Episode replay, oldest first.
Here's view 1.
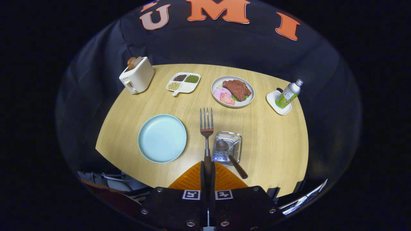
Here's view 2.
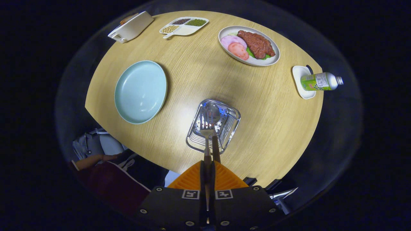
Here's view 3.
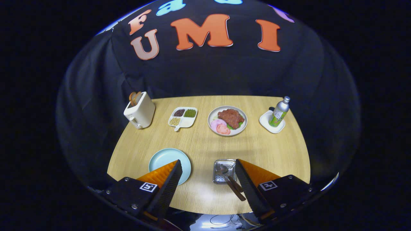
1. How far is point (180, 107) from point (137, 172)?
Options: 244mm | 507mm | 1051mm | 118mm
507mm
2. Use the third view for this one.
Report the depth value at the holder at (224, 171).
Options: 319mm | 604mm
319mm
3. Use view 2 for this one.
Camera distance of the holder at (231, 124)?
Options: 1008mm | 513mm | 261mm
261mm
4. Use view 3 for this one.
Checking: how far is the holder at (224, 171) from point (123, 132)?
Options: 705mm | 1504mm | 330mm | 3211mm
705mm
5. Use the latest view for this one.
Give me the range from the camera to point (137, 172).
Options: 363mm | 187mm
363mm
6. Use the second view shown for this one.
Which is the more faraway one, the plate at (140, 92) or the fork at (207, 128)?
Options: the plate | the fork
the plate
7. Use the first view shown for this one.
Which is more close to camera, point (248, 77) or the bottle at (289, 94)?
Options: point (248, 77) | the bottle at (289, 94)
the bottle at (289, 94)
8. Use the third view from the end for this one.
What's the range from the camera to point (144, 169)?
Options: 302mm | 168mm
302mm
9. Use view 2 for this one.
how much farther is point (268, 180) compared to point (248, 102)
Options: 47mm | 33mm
47mm
